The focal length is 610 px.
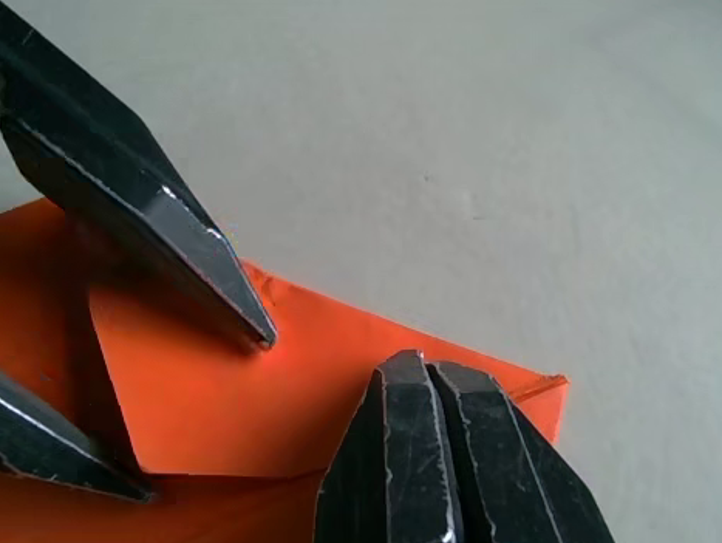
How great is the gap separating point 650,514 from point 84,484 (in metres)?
0.089

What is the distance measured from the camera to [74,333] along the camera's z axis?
11.0 cm

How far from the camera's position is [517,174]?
0.470ft

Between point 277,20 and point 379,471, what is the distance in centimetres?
15.0

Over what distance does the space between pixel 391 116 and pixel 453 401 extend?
9.5cm

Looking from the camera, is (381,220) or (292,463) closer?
(292,463)

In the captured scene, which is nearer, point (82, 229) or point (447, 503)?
point (447, 503)

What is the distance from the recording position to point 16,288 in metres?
0.111

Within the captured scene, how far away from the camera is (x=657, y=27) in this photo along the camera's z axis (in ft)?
0.606

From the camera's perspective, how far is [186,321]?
0.370ft

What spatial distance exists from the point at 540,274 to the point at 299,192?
5.5 centimetres

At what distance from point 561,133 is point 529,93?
0.055 ft

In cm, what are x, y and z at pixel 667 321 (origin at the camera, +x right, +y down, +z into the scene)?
(6.1, 1.0, 11.8)

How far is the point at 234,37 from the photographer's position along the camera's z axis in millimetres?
172

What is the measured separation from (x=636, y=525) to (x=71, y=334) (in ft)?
0.334

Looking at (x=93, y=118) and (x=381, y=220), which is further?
(x=381, y=220)

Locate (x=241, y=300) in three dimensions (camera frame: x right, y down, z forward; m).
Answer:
(-0.021, 0.005, 0.106)

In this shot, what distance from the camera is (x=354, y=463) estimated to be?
0.068 metres

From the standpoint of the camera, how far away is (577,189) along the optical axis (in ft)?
0.463

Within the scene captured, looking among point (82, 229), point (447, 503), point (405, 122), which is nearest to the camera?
point (447, 503)

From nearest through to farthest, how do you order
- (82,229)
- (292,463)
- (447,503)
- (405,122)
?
(447,503)
(292,463)
(82,229)
(405,122)

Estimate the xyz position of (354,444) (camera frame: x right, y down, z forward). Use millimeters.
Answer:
(-1, 21, 71)

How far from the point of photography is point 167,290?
11.6cm
